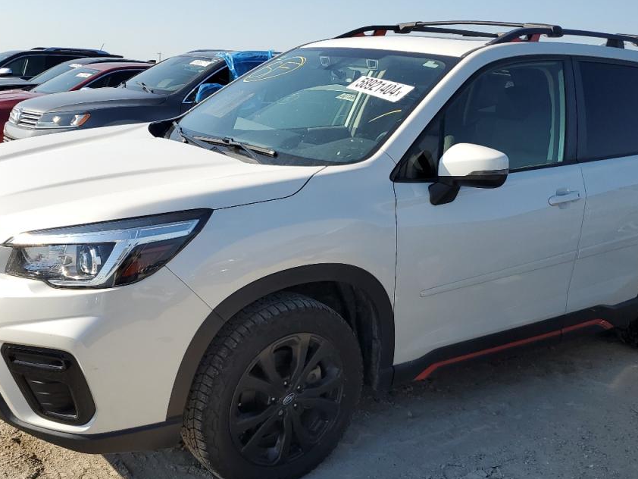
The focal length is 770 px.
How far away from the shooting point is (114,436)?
271cm

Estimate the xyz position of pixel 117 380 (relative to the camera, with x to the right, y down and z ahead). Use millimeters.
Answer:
(-696, 487, 2637)

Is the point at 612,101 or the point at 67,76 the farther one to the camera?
the point at 67,76

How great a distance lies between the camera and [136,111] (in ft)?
28.2

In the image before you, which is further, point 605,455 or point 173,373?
point 605,455

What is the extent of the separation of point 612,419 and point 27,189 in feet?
10.2

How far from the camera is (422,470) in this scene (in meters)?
3.40

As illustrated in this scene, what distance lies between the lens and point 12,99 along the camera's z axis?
10187 millimetres

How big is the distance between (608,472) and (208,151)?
237 cm

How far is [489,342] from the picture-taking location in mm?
3745

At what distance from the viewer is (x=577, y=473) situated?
11.4ft

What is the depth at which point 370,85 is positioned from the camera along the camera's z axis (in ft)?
12.2

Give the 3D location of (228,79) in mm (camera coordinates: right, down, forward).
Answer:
(-1097, -1930, 9406)

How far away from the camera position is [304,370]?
3082 mm

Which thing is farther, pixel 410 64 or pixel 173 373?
pixel 410 64

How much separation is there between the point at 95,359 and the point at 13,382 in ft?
1.14

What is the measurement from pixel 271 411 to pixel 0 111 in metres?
8.20

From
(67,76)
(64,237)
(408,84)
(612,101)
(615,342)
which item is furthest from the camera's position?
(67,76)

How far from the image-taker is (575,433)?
3842mm

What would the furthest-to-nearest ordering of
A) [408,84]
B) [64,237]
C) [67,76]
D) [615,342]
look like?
[67,76], [615,342], [408,84], [64,237]

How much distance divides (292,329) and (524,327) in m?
1.47

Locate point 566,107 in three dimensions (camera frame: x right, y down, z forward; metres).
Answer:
(1.29, -0.69, 4.00)

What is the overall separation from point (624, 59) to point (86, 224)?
3.22m
